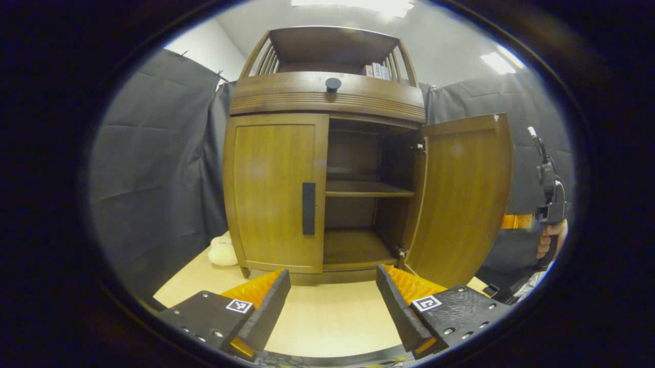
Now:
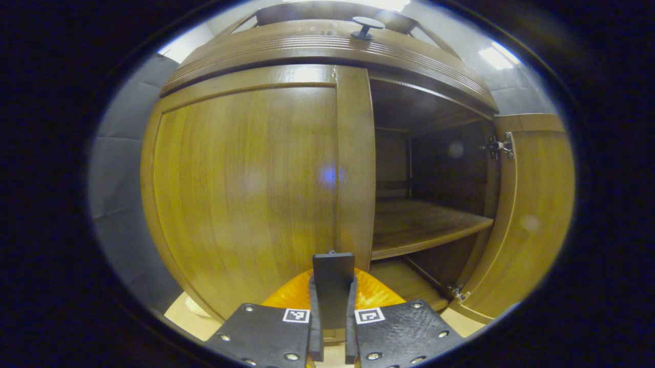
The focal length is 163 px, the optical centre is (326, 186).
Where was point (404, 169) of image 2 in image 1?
[372, 161]
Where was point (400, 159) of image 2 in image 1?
[370, 155]
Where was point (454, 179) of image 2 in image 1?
[397, 168]
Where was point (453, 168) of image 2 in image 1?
[398, 162]
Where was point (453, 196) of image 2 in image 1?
[396, 179]
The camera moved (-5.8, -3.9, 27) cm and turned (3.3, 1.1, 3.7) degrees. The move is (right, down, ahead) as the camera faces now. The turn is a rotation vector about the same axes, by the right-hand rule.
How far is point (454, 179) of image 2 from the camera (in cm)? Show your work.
Same point in image 1: (397, 168)
Lens distortion: too large to triangulate
Depth by eye ≈ 30.6 cm
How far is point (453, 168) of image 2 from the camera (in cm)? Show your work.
Same point in image 1: (398, 162)
Lens distortion: too large to triangulate
Depth by eye ≈ 30.8 cm
